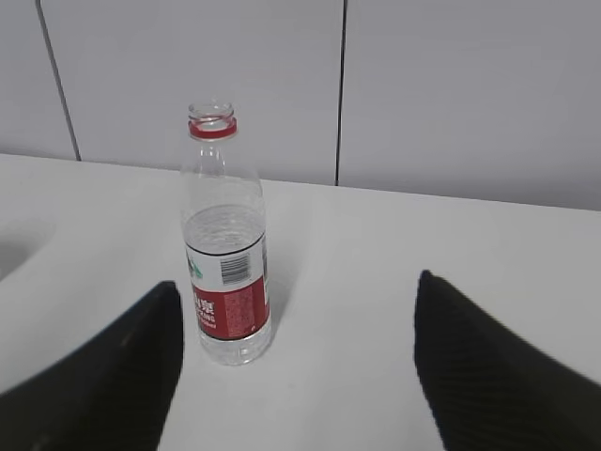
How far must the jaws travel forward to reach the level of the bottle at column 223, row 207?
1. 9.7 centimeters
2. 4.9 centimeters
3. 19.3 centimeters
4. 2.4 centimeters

3

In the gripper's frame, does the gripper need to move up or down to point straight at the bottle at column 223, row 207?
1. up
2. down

2

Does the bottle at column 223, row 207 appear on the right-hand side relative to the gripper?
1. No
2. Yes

1

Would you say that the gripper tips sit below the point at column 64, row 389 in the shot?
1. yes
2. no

2

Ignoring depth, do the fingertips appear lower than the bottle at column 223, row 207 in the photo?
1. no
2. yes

2

